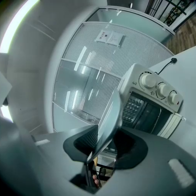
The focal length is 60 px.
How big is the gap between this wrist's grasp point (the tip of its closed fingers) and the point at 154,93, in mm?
165

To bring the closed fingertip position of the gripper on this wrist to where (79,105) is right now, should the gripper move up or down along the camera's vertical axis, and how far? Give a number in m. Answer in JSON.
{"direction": "down", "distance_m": 0.090}

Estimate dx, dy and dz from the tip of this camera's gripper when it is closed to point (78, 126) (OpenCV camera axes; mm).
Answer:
(-483, 614, 1165)

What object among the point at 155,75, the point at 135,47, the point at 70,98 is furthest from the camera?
the point at 70,98

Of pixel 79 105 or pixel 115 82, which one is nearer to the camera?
pixel 115 82

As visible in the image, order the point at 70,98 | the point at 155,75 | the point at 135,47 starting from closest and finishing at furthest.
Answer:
the point at 155,75, the point at 135,47, the point at 70,98

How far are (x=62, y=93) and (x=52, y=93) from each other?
0.362 metres

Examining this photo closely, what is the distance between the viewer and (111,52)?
80.7 cm

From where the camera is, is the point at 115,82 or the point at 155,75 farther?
the point at 115,82

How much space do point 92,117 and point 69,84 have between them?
2.685 ft

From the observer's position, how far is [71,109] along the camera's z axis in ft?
4.028

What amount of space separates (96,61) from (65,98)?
966 millimetres

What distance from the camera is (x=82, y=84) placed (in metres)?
1.045

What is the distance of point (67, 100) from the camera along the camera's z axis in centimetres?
121.0

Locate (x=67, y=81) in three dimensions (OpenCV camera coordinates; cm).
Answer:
(-63.9, -32.9, 111.8)

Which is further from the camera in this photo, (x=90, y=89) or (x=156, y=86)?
(x=90, y=89)

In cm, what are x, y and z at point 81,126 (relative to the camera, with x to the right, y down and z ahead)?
(-38.2, 63.8, 124.5)

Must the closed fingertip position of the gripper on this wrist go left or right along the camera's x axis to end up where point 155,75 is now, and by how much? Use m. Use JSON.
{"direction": "right", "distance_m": 0.157}

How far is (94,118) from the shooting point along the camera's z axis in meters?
1.139

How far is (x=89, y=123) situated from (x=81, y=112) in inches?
11.52

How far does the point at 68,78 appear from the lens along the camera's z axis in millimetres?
1096

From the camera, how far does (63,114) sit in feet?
4.298

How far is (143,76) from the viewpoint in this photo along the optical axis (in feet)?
0.396

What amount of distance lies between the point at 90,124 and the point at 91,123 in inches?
1.86

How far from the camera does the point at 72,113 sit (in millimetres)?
1238

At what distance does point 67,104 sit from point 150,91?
137.5 cm

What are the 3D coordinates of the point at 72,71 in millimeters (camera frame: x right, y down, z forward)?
(-498, -511, 1043)
